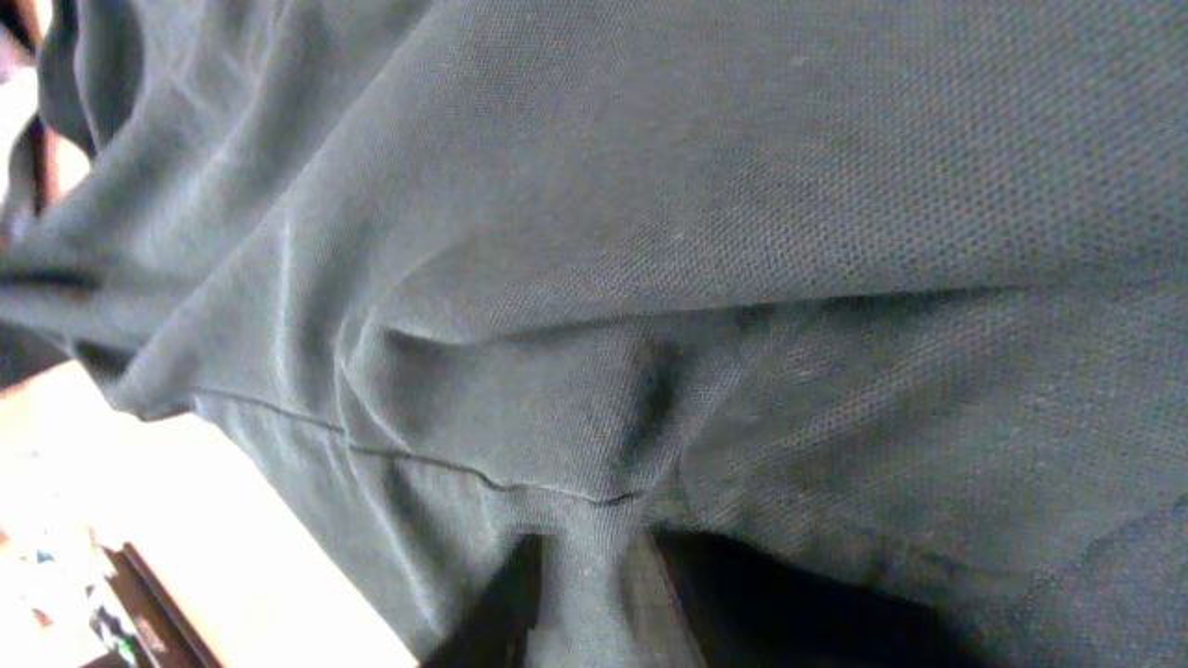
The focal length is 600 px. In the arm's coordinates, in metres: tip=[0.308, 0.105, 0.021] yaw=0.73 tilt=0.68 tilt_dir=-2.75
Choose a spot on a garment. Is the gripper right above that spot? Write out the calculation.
Garment: pixel (600, 275)
Going straight down, the gripper lands at: (673, 490)
Gap right in the picture ≈ -0.010 m
Gap up in the picture ≈ 0.041 m
Picture right, in the arm's axes = (cos(yaw), sin(yaw)) = (cos(0.73), sin(0.73)) = (0.745, 0.667)
Picture up, in the arm's axes = (-sin(yaw), cos(yaw)) = (-0.667, 0.745)
Move = gap right × picture right + gap up × picture up = -0.010 × (0.745, 0.667) + 0.041 × (-0.667, 0.745) = (-0.035, 0.024) m
New position = tip + move = (0.308, 0.105) + (-0.035, 0.024) = (0.273, 0.129) m
Distance to move = √((-0.035)² + 0.024²) = 0.042 m
Lined up (within 0.02 m)? 0.042 ≥ 0.02, so no
